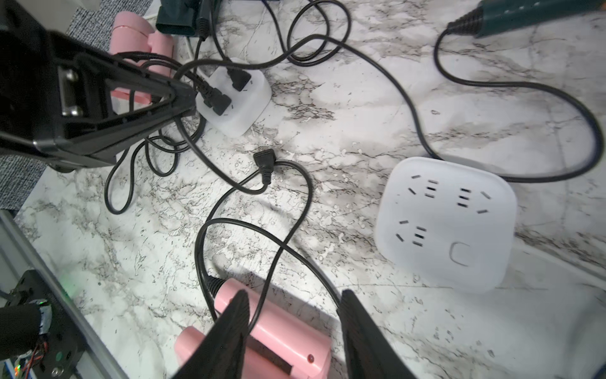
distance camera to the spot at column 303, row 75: 31.6 cm.
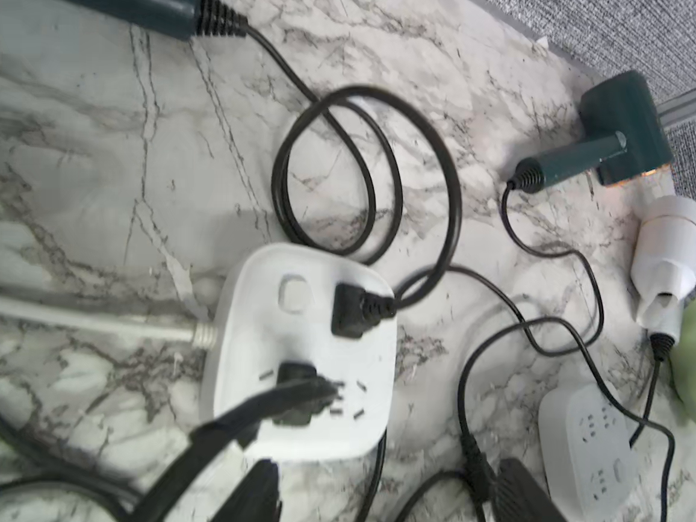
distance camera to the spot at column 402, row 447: 25.9 cm.
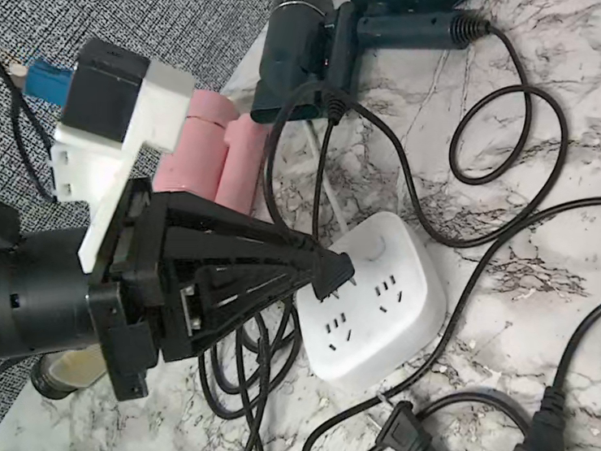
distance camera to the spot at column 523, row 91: 38.9 cm.
